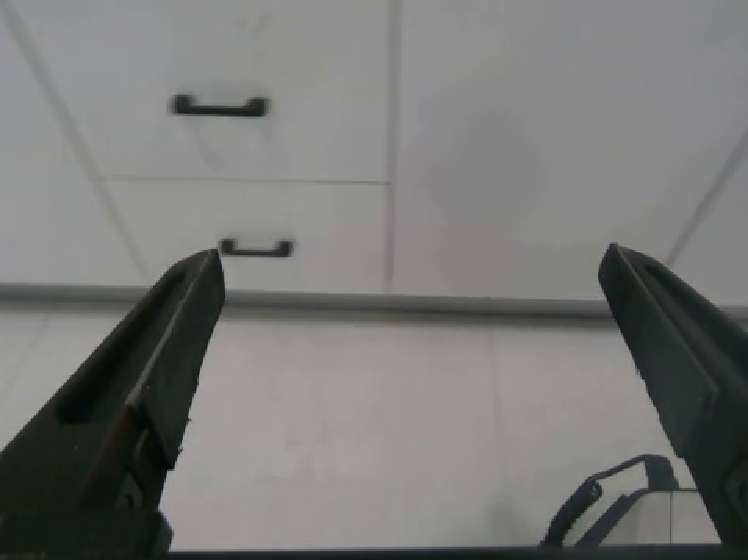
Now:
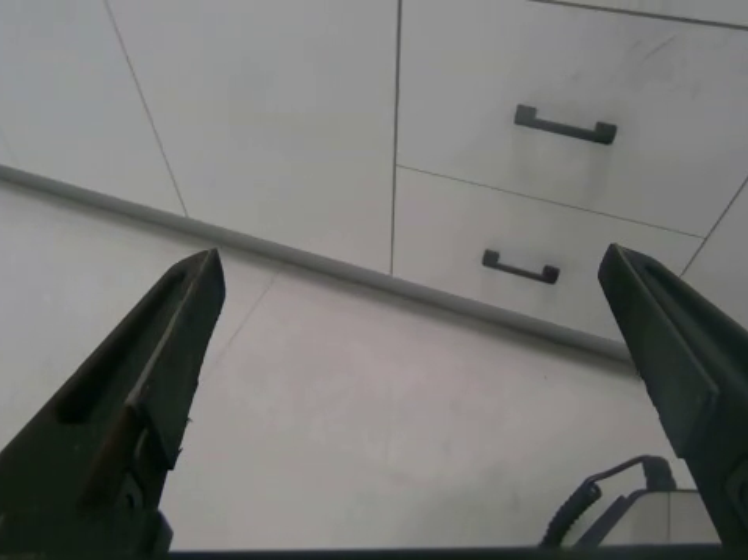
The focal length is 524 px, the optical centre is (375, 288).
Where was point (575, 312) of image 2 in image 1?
[340, 274]
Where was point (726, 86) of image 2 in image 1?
[353, 41]
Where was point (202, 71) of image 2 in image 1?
out of view
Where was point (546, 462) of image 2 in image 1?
[348, 419]
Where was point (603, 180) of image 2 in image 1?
[299, 147]
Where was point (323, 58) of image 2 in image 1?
out of view
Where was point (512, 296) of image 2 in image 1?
[281, 273]
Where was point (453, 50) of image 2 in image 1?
[106, 49]
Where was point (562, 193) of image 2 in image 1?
[272, 166]
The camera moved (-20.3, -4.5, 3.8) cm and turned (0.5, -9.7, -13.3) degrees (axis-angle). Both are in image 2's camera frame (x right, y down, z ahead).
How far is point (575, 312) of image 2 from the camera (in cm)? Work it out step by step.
In image 1: (340, 274)
Lens distortion: small
Without the rotation = (340, 274) rotated by (-0.5, 9.7, 13.3) degrees = (432, 281)
Shift in x = 432 - 575 = -143 px
Pixels from centre = 432 - 375 = 57 px
Depth = (focal length · move right - pixels from centre · move ahead) / shift = (524 · (-20.3) - 57 · 3.8) / (-143) = (-10637.2 - 216.6) / (-143) = -10853.8 / (-143) = 75.9 cm
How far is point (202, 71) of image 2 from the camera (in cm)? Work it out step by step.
In image 1: out of view, so can't triangulate
Estimated depth ≈ 67.7 cm
